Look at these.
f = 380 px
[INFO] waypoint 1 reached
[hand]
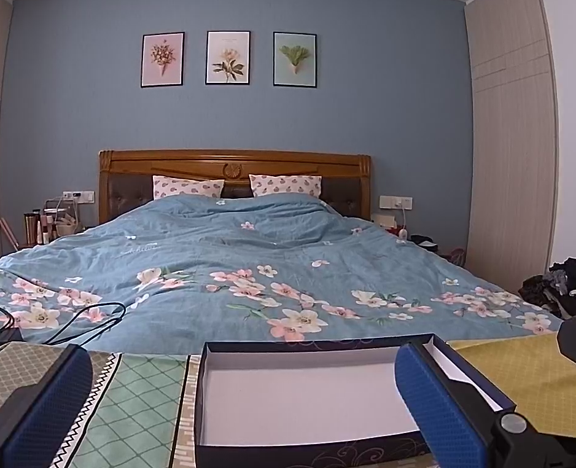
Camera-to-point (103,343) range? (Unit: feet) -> 1.9 feet.
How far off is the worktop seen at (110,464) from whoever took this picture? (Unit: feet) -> 0.8 feet.
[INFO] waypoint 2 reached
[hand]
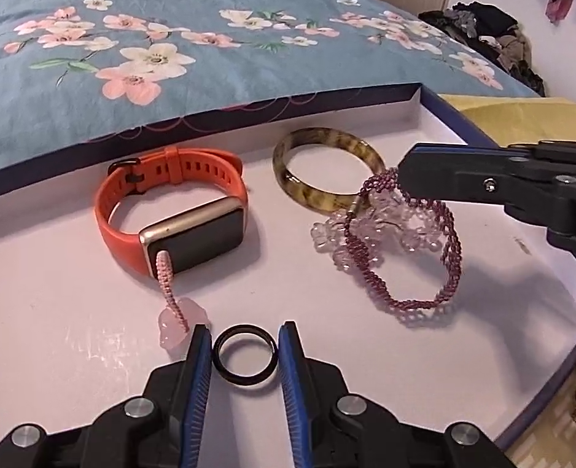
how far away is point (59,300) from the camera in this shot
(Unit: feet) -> 0.4 feet.
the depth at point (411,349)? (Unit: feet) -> 0.5 feet.
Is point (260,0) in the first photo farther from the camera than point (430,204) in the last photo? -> Yes.
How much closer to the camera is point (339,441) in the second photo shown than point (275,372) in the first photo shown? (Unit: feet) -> 1.1 feet.
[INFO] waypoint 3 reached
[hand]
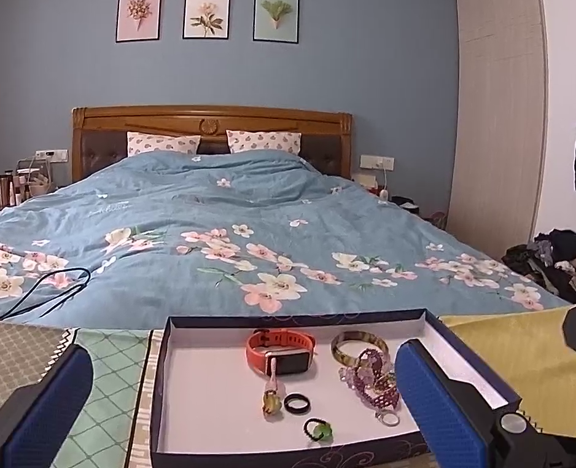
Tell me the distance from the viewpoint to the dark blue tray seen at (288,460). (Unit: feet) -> 0.7 feet.
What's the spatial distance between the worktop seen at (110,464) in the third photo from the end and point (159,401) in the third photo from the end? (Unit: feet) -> 0.3 feet.
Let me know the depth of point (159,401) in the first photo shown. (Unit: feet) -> 1.1 feet.
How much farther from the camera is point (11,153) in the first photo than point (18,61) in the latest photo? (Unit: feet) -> 1.0 feet.
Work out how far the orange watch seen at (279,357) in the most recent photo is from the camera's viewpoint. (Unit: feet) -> 1.1 feet.
